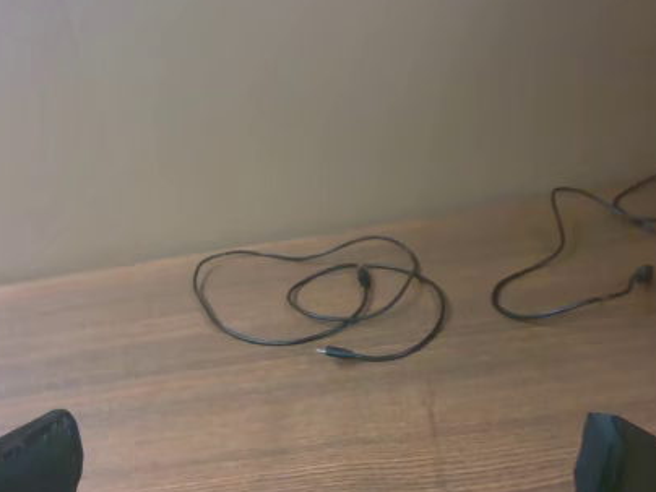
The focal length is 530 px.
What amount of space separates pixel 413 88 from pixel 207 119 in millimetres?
232

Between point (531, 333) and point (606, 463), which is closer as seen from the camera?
point (606, 463)

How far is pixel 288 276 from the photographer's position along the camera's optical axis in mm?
553

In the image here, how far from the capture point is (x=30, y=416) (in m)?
0.414

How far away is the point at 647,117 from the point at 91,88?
631 millimetres

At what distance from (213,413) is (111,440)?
7.3 cm

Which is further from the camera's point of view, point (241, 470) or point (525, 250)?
point (525, 250)

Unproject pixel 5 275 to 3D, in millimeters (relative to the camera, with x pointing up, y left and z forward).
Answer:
(-37, 404, 664)

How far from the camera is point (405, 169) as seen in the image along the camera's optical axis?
2.044ft

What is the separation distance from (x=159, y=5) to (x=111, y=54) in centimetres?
7.4

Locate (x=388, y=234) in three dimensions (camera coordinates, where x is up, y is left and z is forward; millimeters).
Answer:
(13, -70, 602)

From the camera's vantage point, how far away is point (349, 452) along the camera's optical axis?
0.331 m

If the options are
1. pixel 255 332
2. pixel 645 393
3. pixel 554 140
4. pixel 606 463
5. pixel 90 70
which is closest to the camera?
pixel 606 463

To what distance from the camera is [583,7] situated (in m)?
0.552

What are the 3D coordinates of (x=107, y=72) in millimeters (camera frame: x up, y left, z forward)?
(186, 235, 565)

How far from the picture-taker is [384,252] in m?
0.568

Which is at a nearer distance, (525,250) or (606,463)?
(606,463)

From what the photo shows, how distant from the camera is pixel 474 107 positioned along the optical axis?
0.595m

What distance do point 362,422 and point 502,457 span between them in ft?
0.297

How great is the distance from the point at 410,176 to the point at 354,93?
11.8cm

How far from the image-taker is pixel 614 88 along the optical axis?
0.591 metres

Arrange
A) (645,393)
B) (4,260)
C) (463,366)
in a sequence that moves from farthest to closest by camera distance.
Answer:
(4,260) > (463,366) > (645,393)

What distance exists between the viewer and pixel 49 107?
1.898 feet
